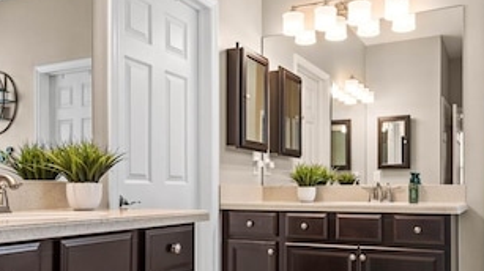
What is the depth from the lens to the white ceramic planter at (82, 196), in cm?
180.4
